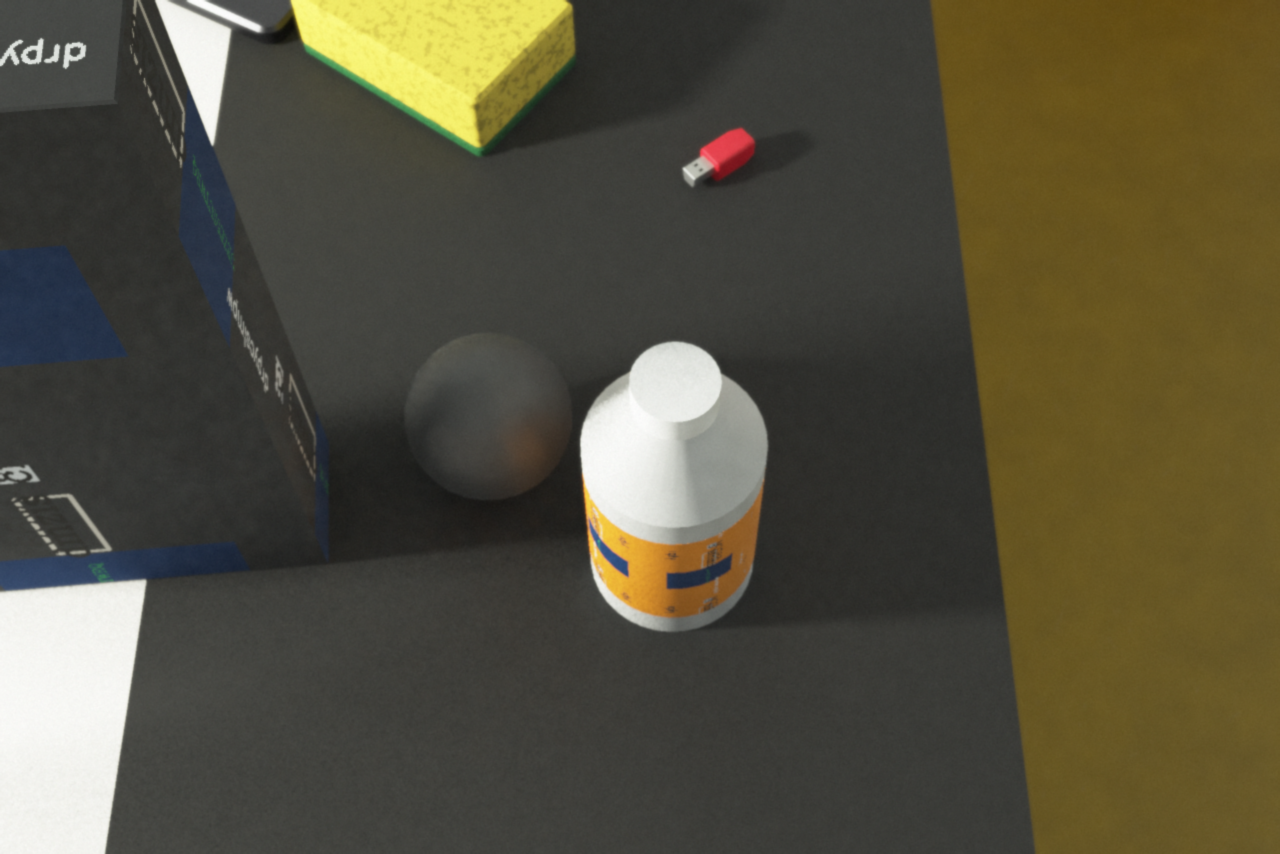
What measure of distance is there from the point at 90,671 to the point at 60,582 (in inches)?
1.55

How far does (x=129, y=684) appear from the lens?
618mm

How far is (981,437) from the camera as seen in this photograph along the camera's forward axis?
665 mm

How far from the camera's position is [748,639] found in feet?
2.05

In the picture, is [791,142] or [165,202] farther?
[791,142]

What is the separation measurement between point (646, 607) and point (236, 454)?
16.4 centimetres

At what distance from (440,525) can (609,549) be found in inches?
3.86

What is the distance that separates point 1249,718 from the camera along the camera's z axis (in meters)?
1.42

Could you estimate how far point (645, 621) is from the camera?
621 millimetres

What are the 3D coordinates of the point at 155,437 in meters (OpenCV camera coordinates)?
(-0.164, 0.004, 0.538)

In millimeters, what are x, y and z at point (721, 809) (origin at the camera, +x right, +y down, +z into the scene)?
(30, 142, 592)

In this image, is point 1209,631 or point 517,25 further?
point 1209,631

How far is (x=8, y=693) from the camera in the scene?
61.7 cm

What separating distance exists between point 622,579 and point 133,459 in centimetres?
18.0

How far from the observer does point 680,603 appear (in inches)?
23.62

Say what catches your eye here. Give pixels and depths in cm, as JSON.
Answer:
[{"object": "plug", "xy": [720, 157], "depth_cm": 72.0}]

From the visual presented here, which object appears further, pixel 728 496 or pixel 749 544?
pixel 749 544

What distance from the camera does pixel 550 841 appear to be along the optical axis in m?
0.59
